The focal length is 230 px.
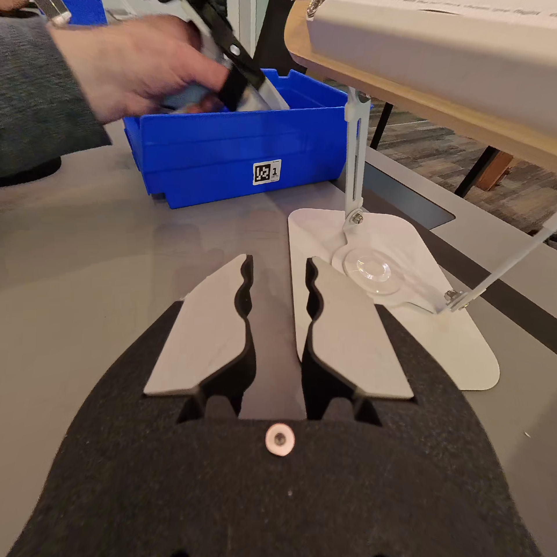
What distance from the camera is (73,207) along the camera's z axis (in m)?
0.27

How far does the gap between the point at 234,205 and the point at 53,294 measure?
20.6 centimetres

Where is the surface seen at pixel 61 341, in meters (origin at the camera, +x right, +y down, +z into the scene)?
(-0.162, 0.047, 0.174)

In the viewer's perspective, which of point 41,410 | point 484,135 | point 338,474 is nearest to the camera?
point 338,474

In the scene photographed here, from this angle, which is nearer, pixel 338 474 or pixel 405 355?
pixel 338 474

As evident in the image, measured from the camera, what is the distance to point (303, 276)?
236 mm

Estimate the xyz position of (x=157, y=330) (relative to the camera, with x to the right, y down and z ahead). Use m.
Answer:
(-0.041, 0.017, 0.079)

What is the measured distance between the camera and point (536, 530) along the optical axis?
13.2 cm

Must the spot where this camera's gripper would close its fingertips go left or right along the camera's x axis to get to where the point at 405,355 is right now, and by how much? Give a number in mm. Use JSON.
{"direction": "right", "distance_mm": 38}

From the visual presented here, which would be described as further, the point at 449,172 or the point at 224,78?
the point at 449,172

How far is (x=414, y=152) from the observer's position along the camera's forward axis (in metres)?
2.51

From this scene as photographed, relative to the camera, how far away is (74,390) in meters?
0.15

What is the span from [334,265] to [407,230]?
0.439 ft

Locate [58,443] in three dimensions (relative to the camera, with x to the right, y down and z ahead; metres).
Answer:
(-0.128, 0.096, 0.136)

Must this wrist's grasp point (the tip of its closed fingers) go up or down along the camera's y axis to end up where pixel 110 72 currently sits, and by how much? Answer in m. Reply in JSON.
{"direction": "up", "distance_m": 0.174}

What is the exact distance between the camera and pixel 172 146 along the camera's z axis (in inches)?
9.12

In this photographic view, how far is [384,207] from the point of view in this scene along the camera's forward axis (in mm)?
344

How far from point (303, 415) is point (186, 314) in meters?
0.12

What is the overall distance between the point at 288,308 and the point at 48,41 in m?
0.30

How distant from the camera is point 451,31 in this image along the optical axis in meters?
0.09

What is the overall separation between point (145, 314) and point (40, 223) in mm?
178

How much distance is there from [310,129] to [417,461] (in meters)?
0.33

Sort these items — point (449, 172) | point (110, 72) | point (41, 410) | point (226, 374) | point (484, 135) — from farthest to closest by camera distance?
point (449, 172) → point (110, 72) → point (41, 410) → point (484, 135) → point (226, 374)

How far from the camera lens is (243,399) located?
0.16m

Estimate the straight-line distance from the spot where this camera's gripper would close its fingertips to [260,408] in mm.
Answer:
101

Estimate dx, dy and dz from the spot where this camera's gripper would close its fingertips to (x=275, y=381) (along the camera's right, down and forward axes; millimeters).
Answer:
(-3, 85, 28)

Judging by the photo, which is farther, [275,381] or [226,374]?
[275,381]
